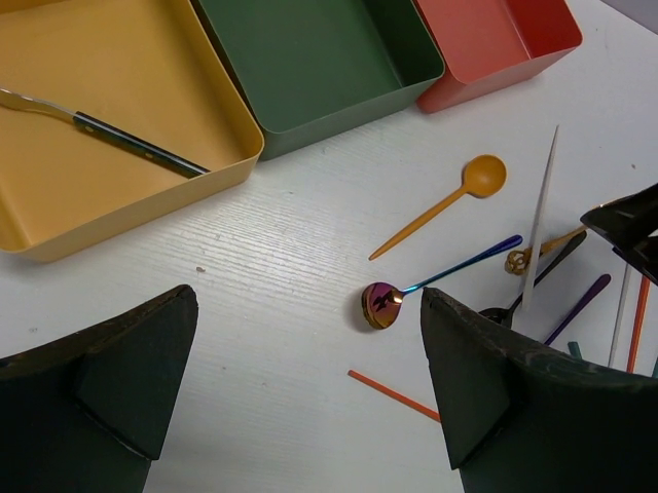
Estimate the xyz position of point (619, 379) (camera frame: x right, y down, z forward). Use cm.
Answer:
(4.6, 2.0, 6.2)

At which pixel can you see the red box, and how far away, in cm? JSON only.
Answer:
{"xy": [495, 77], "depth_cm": 38.5}

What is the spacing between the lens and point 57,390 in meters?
0.073

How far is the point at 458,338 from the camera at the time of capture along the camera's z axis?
107 millimetres

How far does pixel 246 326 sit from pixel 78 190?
0.540 ft

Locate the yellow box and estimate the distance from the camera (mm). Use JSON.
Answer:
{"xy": [62, 221], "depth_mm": 297}

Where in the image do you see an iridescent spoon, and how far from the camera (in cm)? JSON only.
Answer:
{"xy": [382, 305], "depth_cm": 33.9}

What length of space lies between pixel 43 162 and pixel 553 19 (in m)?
0.513

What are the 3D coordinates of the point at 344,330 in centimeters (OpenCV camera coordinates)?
(2.1, 6.9, 35.0)

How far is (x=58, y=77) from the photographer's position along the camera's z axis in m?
0.312

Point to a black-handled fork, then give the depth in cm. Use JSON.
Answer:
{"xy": [134, 144], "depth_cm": 31.0}

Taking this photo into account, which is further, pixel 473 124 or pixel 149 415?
pixel 473 124

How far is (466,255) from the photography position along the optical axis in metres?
0.400

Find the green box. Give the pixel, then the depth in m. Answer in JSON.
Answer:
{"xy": [339, 113], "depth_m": 0.321}

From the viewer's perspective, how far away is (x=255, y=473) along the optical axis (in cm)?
31.0

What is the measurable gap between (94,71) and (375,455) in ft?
1.287

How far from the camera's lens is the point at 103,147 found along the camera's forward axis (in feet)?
1.028

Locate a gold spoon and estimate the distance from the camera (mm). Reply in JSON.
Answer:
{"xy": [441, 205], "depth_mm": 397}

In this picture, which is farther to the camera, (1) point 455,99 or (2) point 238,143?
(1) point 455,99

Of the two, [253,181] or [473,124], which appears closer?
[253,181]

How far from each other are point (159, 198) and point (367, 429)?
0.820 ft

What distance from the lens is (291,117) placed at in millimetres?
366

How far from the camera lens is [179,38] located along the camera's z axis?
345mm
